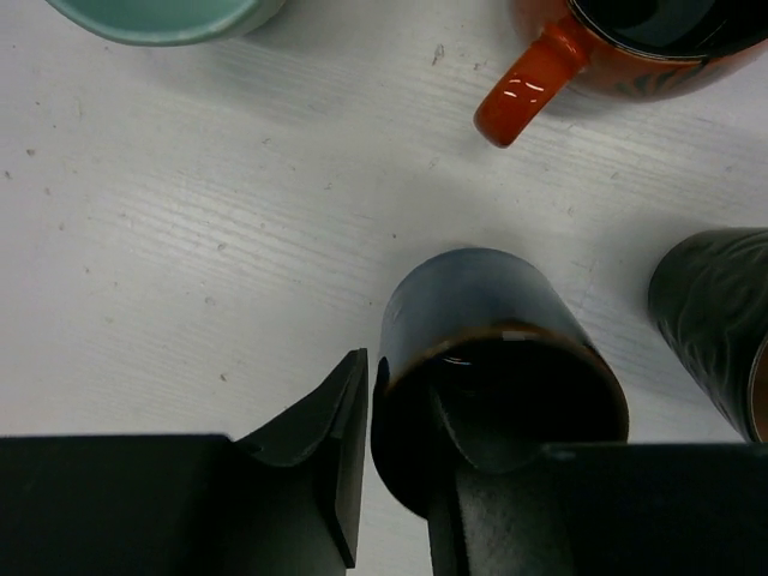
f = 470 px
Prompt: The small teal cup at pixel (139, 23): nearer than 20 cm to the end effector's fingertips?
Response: yes

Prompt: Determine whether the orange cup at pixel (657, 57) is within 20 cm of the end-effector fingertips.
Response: yes

